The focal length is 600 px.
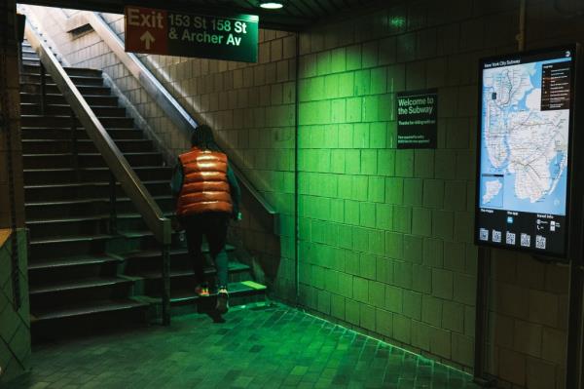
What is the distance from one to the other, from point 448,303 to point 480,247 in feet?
2.63

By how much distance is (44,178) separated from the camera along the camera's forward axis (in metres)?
7.50

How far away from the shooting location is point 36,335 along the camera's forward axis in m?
5.36

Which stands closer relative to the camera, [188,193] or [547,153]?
[547,153]

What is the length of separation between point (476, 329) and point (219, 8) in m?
3.58

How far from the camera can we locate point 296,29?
639 cm

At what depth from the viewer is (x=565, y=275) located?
3.93 metres

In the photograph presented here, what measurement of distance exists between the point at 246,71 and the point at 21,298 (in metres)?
3.74

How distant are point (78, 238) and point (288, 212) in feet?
7.59

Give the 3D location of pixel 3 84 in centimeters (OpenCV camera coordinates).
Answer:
(-213, -81, 447)

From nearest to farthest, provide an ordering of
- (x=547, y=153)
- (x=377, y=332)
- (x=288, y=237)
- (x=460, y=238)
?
(x=547, y=153), (x=460, y=238), (x=377, y=332), (x=288, y=237)

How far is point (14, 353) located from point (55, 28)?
9.30 meters

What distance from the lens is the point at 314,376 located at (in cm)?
463

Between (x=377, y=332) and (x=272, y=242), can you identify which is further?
(x=272, y=242)

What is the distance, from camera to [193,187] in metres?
5.91

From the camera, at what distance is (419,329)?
5.15 meters

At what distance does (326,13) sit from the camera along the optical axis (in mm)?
5965

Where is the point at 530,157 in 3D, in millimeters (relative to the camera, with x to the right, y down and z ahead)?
(1503, -233, 3803)

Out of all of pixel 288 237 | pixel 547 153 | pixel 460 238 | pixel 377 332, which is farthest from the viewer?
pixel 288 237

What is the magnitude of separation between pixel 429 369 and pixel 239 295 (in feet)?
8.28

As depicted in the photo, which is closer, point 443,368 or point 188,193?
point 443,368

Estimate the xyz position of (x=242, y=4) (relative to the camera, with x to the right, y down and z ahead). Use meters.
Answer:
(-0.46, -1.76, 5.61)

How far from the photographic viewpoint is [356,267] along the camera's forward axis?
5844mm
